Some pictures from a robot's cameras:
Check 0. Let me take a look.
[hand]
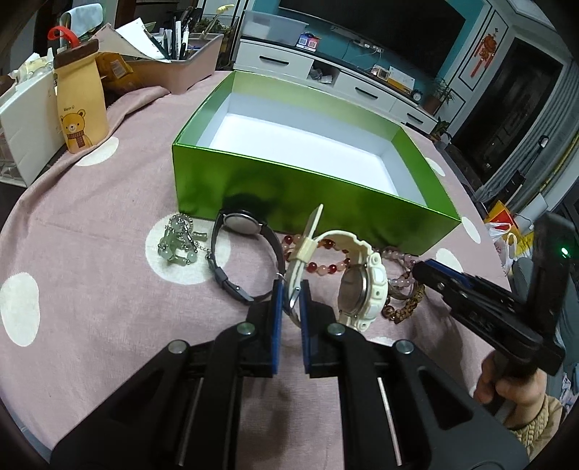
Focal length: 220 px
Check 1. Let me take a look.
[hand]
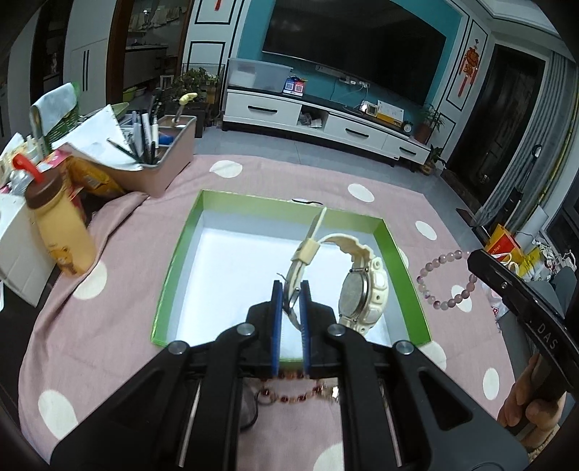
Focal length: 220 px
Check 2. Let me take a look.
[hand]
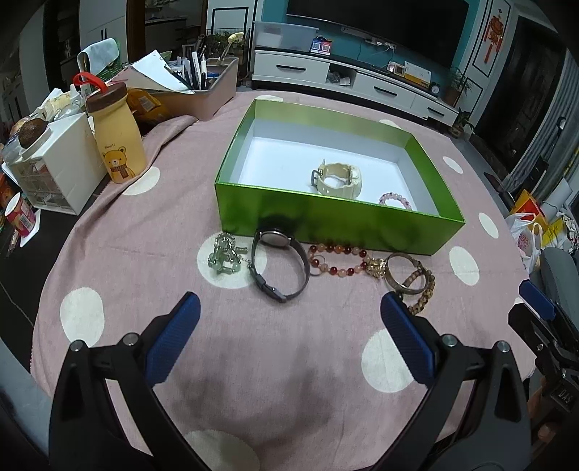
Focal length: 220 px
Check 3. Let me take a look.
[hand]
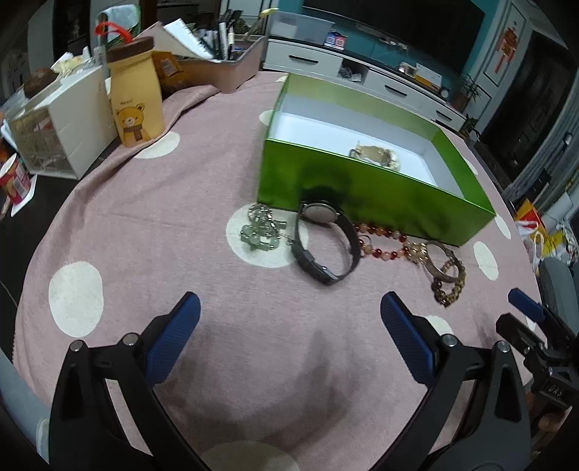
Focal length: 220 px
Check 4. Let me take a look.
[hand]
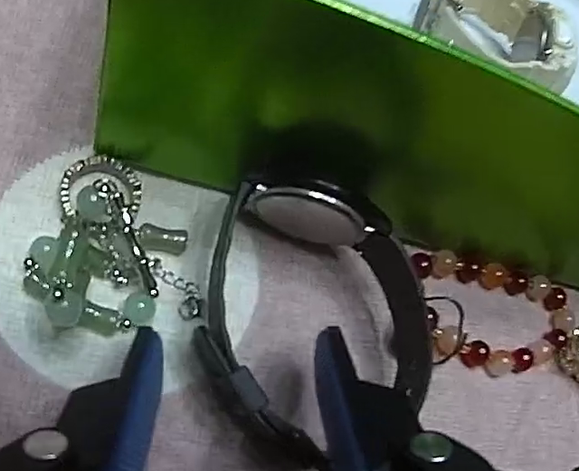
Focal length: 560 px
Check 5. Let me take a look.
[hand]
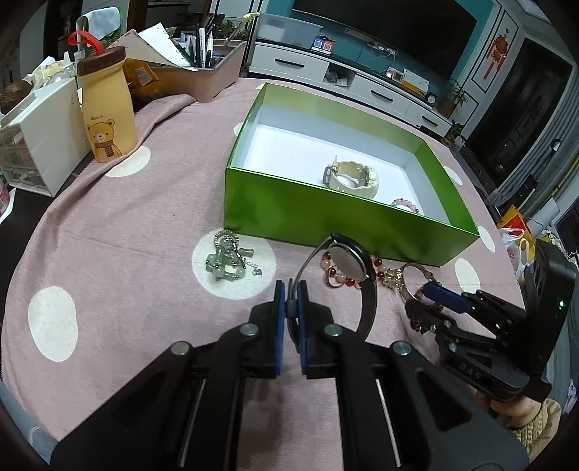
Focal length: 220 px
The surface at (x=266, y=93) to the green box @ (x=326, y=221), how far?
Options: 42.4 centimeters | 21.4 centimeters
21.4 centimeters
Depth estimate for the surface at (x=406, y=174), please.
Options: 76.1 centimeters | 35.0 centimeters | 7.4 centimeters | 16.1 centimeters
35.0 centimeters
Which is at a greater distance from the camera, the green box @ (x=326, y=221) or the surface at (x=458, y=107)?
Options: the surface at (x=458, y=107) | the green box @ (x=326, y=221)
the surface at (x=458, y=107)
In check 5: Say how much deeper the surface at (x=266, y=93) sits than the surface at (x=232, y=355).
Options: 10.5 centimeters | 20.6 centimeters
20.6 centimeters
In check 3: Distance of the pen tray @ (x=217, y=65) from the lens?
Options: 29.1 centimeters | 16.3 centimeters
29.1 centimeters
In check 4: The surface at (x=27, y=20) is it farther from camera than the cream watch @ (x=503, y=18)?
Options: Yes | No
No
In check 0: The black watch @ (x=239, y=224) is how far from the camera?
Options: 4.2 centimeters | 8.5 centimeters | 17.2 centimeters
17.2 centimeters
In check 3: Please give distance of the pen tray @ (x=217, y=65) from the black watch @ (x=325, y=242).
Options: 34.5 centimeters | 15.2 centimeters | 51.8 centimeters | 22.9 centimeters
34.5 centimeters
